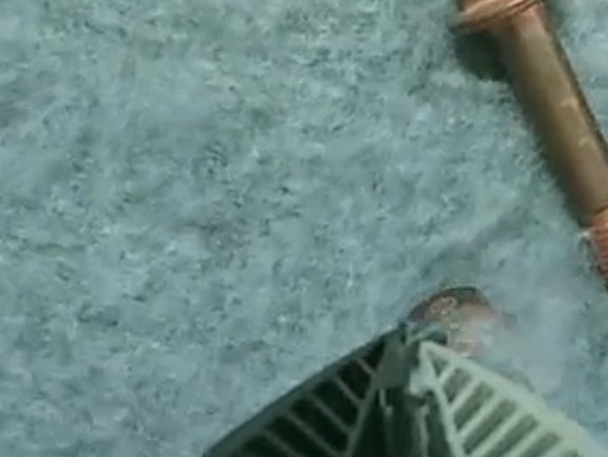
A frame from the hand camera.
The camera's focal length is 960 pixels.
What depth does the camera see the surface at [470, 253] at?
Approx. 0.168 m
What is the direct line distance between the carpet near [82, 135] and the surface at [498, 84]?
Approx. 0.071 m
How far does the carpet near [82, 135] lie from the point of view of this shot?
Approx. 0.170 m
